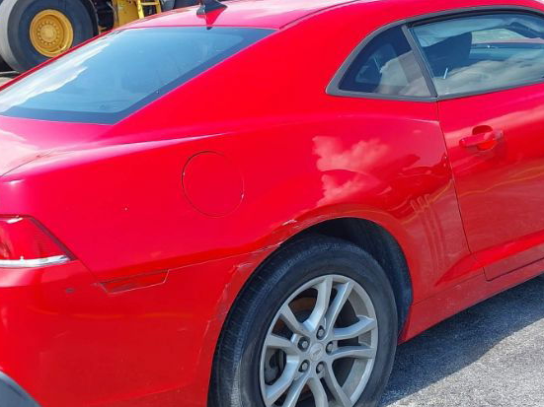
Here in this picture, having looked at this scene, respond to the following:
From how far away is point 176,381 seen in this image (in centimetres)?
243

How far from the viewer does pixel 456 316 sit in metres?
3.90

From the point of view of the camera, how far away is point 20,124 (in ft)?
9.20

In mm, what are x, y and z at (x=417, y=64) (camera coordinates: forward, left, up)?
(3159, -548, 523)

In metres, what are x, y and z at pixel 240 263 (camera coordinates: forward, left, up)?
(2.45, 0.09, -0.18)

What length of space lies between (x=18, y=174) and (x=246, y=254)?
688mm

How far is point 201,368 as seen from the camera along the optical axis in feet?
8.10

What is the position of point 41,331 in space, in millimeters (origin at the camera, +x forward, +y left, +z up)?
(2174, 612, -341)

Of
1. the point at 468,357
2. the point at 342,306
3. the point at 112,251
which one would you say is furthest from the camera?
the point at 468,357

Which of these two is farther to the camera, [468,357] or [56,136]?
[468,357]

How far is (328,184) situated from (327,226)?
0.23 meters

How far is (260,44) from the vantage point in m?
2.86

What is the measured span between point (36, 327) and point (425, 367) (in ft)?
5.91

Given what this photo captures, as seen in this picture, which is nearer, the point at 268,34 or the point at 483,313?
the point at 268,34

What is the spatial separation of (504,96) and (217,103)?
134cm

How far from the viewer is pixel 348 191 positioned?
2.72 meters

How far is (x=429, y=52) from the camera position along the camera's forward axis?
3250 millimetres

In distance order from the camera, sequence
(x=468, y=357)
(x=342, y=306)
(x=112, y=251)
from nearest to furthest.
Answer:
(x=112, y=251), (x=342, y=306), (x=468, y=357)

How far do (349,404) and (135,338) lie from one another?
94 centimetres

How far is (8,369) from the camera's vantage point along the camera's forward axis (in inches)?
86.7

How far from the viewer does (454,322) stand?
12.6 feet

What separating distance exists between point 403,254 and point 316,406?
636mm

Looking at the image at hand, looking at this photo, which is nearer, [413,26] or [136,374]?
[136,374]
